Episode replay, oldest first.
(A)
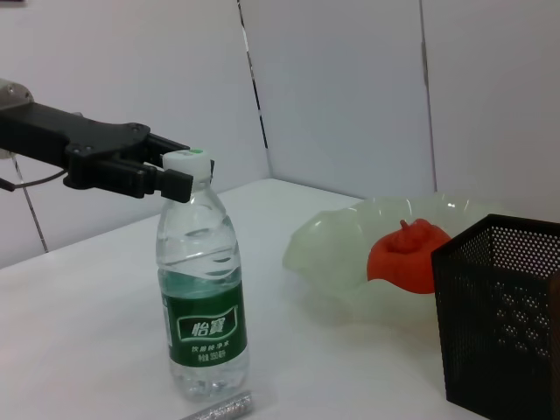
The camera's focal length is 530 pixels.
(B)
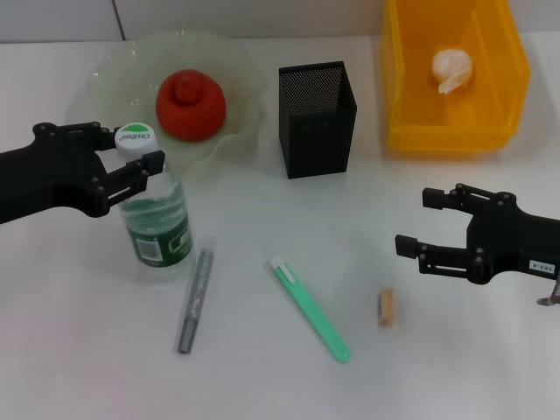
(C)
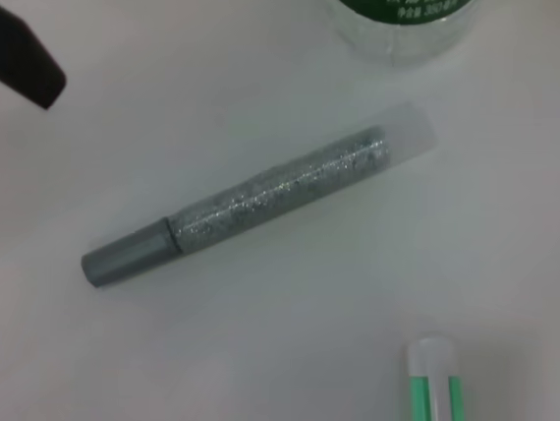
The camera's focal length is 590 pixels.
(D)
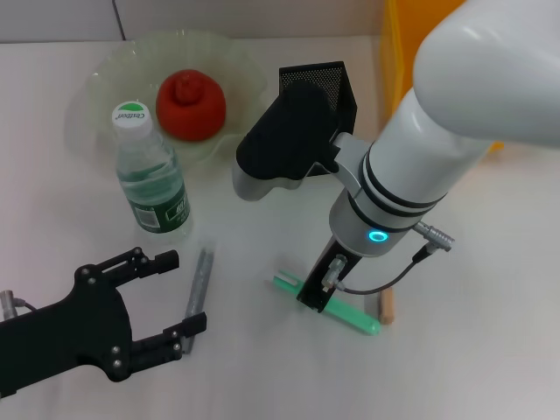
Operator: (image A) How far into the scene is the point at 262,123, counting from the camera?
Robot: Approximately 97.0 cm.
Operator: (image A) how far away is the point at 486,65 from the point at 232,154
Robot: Roughly 51.7 cm in a straight line.
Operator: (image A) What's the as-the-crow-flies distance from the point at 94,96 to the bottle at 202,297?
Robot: Around 55.8 cm, point to point.
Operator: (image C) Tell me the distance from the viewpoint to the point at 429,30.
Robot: Close to 20.1 cm.
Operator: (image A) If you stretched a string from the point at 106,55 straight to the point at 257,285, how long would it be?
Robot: Approximately 45.8 cm.
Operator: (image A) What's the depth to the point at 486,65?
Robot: Roughly 53.7 cm from the viewpoint.
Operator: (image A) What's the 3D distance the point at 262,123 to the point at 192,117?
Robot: The distance is about 13.5 cm.
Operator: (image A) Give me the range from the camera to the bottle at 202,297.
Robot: The depth is 36.2 cm.
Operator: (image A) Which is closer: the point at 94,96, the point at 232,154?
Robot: The point at 94,96 is nearer the lens.
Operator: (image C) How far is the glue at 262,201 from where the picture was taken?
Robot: It's roughly 20.4 cm from the lens.
